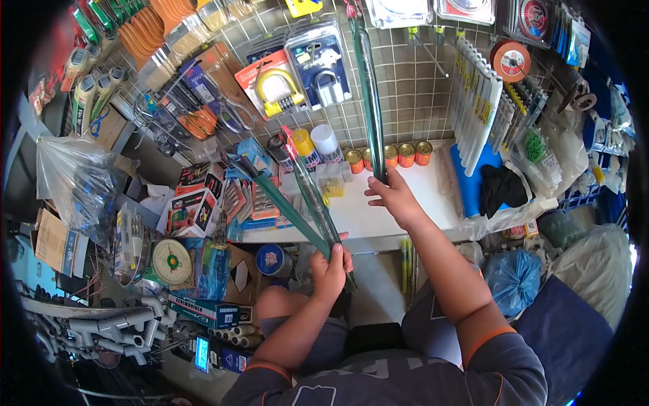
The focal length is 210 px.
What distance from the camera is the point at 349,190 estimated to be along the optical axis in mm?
683

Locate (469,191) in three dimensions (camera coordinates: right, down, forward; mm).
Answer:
(415, -20, 494)

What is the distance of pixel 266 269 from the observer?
67.2cm

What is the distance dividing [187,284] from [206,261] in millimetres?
106

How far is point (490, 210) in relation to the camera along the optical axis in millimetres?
436

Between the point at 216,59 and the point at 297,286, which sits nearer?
the point at 216,59

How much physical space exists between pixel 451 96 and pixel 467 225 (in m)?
0.364

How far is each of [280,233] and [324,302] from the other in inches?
14.68

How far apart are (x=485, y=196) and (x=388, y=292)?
22.69 inches

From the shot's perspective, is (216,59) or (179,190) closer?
(216,59)

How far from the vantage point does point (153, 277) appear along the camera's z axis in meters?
0.413

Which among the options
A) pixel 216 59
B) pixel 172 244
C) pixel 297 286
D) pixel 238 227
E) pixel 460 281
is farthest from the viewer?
pixel 297 286

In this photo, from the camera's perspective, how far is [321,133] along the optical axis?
0.534m

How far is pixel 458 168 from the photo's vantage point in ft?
1.772

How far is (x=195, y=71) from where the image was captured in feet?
1.119

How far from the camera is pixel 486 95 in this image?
0.246 m

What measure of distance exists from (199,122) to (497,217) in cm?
92.6

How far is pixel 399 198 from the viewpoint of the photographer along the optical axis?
0.365 m

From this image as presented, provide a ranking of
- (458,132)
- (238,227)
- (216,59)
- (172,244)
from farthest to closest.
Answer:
1. (238,227)
2. (172,244)
3. (458,132)
4. (216,59)

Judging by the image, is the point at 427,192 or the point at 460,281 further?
the point at 427,192

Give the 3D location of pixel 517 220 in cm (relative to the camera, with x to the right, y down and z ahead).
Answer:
(61.0, 7.2, 44.4)

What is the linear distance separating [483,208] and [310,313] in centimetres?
51.3

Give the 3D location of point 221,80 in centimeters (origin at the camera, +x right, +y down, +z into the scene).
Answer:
(-23.6, -26.7, 37.7)
